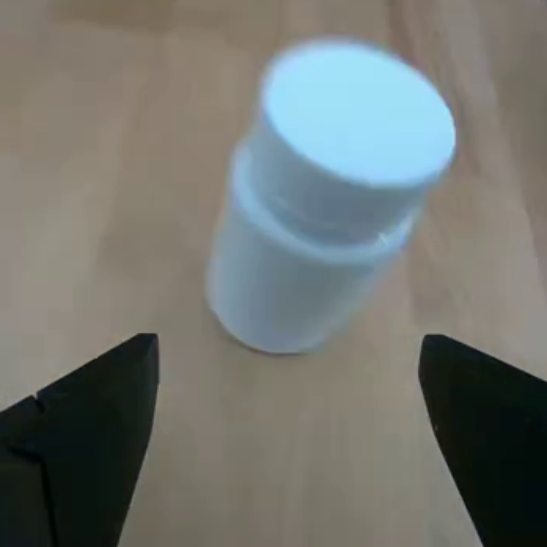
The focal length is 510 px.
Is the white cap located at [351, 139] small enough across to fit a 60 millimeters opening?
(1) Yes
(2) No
1
